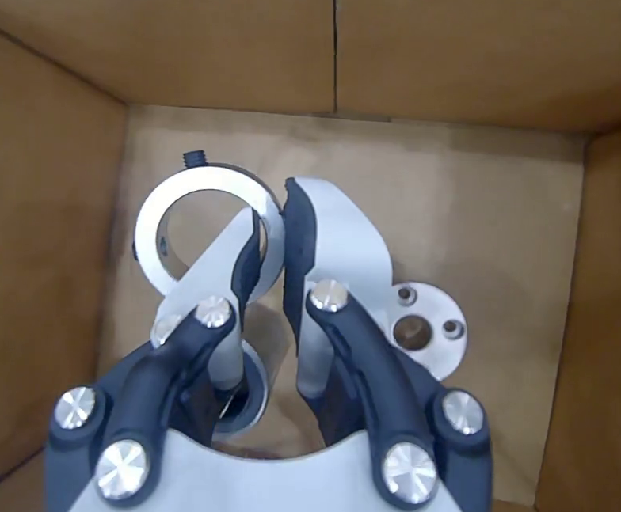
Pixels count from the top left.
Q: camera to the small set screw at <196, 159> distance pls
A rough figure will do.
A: 11cm.
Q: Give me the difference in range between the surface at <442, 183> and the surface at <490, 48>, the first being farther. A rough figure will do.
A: 10cm.
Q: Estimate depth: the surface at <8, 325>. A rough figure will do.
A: 18cm.
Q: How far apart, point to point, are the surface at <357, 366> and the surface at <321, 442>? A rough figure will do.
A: 19cm.
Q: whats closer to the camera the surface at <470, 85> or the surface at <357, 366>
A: The surface at <357, 366>.
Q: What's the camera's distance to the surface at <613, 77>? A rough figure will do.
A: 13cm.
